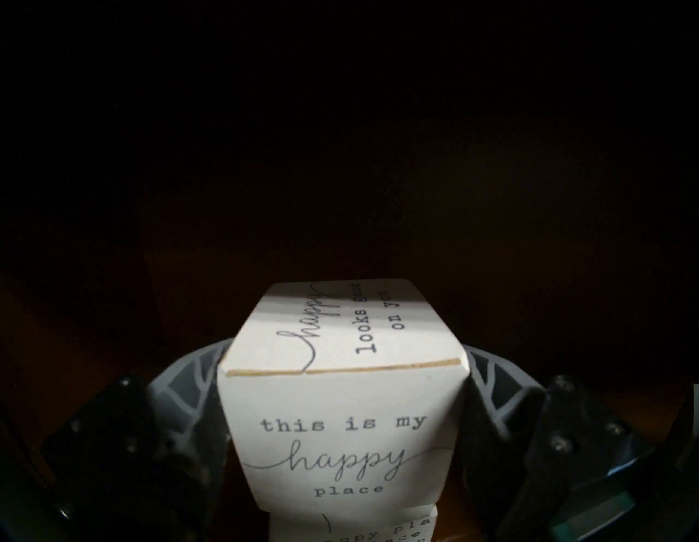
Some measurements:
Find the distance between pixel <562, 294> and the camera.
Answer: About 10.6 in.
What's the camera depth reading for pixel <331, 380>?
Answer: About 2.8 in.
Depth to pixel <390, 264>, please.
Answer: About 11.8 in.
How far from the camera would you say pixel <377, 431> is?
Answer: About 3.1 in.
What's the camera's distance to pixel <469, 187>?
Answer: About 10.4 in.
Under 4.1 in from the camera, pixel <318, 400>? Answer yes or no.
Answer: Yes.
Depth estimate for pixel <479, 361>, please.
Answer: About 3.3 in.
